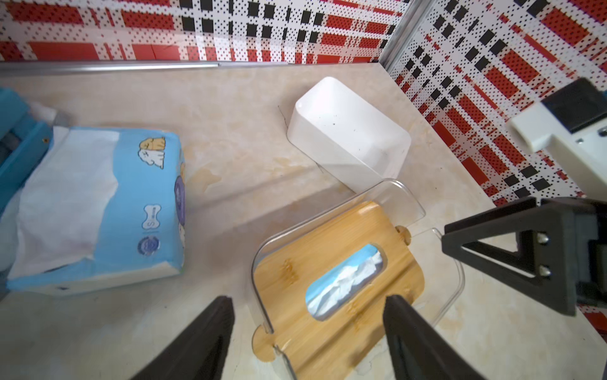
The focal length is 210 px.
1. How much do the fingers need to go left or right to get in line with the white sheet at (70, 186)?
197 millimetres to the left
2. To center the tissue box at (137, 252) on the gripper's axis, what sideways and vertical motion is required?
137 millimetres to the left, 33 millimetres down
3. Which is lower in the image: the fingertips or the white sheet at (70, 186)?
the fingertips
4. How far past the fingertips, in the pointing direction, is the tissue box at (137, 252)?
about 69 millimetres
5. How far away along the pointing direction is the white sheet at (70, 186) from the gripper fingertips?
about 96 millimetres
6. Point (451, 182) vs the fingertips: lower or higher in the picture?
higher
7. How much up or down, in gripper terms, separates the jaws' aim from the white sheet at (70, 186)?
9 millimetres up
